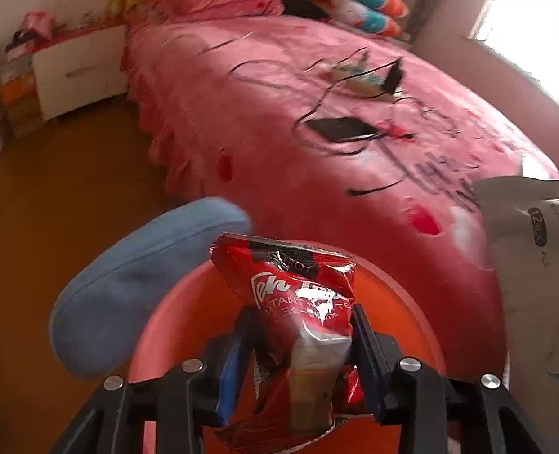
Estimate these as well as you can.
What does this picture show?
A black gripper holds a shiny red packet above a round reddish container, next to a bed with a pink and red cover.
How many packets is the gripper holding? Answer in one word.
One
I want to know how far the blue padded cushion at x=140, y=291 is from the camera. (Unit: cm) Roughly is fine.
21
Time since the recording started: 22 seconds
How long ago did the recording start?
The recording started 22 seconds ago.
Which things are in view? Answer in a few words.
Red packet, gripper, round container, bed, cables, blue cushioned object
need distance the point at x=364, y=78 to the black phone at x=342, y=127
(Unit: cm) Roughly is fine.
29
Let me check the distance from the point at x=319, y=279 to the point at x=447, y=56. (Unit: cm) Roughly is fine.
301
